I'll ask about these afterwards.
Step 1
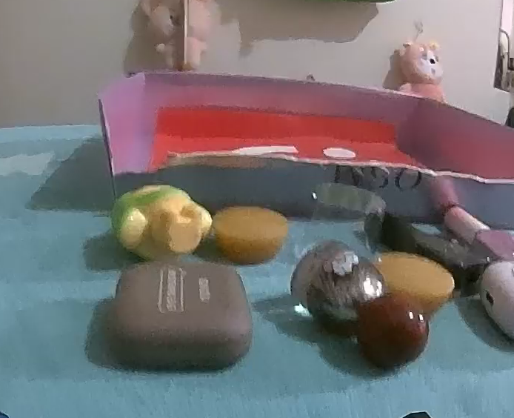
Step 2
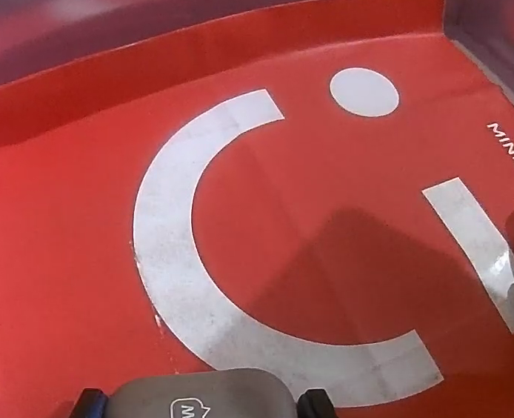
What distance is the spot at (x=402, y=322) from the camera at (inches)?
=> 5.5 in
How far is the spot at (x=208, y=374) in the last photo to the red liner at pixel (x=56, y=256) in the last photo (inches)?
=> 2.9 in
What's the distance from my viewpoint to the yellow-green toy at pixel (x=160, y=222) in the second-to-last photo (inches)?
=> 7.6 in
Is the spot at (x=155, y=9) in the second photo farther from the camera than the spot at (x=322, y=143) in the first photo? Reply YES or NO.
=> NO
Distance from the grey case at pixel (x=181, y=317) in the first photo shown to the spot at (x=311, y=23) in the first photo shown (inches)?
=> 52.8 in
